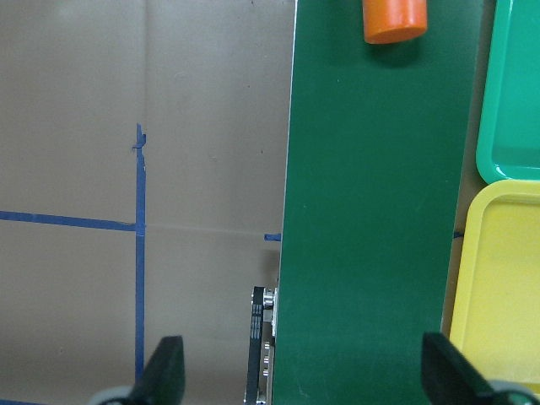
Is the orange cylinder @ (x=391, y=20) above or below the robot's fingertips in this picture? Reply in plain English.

In the picture, the orange cylinder @ (x=391, y=20) is above the robot's fingertips.

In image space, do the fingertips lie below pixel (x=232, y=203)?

Yes.

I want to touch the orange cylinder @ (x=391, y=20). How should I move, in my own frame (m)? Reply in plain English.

0.076 m right, 0.181 m up and 0.146 m forward to get there.

